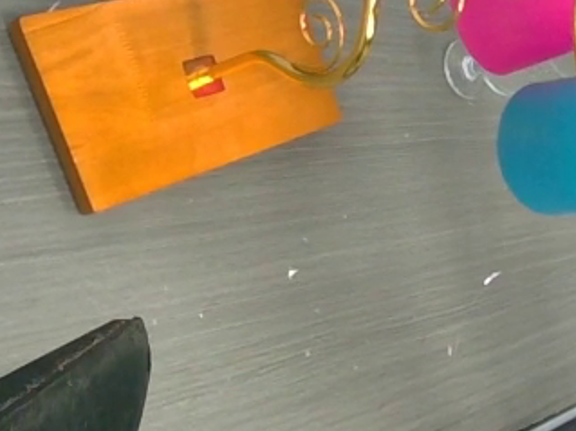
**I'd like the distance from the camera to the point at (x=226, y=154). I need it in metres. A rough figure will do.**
0.54 metres

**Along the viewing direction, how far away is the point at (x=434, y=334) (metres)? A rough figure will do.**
0.67 metres

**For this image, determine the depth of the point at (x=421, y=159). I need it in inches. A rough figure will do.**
27 inches

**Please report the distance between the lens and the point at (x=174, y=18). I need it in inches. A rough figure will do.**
21 inches

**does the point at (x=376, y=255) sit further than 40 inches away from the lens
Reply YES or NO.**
NO

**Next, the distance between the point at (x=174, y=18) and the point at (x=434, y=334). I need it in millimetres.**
341 millimetres

